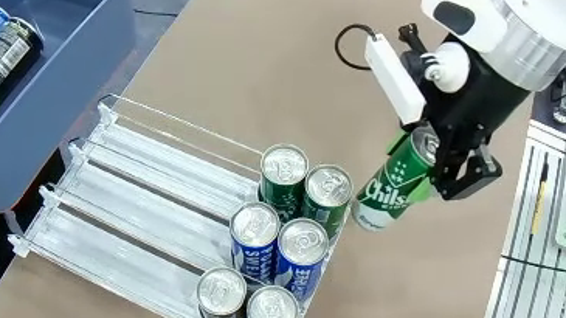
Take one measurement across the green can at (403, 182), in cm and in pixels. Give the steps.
Real size ~ 5.4 cm
Endpoints: (383, 166), (424, 199)
Size in pixels = sqrt((424 - 383)**2 + (199 - 166)**2) = 53 px
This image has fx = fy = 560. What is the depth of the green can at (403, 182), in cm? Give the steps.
Depth = focal length * real size / size in pixels = 560 * 5.4 / 53 = 57.1 cm
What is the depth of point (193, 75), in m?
0.842
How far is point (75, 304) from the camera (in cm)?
68.0
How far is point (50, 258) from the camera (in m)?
0.701
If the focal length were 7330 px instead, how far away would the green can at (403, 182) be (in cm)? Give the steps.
Depth = focal length * real size / size in pixels = 7330 * 5.4 / 53 = 746.8 cm
